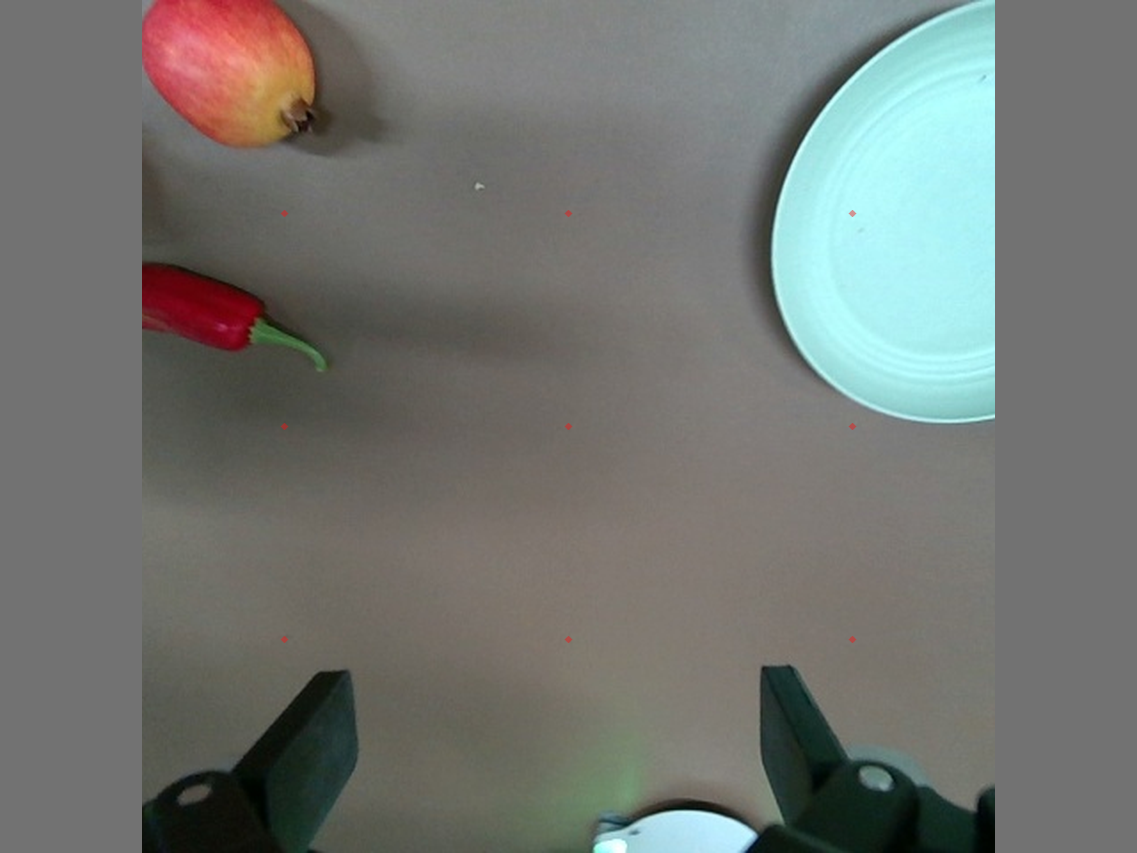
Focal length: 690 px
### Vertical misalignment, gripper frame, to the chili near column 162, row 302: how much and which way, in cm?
10.7 cm up

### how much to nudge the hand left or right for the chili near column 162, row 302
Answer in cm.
26.1 cm to the left

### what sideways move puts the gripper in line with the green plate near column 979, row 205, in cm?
22.1 cm to the right

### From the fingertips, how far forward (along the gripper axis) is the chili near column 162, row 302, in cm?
~27.7 cm

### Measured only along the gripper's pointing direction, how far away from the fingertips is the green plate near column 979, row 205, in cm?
~23.1 cm

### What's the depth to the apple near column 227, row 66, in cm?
~33.2 cm

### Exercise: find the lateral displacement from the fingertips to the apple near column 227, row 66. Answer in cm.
17.0 cm to the left

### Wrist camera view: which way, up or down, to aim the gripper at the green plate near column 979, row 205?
up

